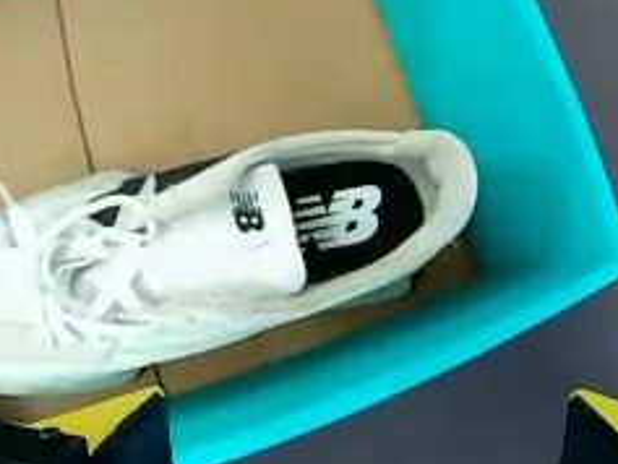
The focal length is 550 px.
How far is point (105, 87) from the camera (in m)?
0.30
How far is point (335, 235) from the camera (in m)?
0.28
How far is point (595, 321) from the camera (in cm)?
37.8
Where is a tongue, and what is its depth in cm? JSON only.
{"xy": [230, 248], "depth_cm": 21.0}
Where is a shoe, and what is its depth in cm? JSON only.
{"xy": [113, 275], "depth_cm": 20.7}
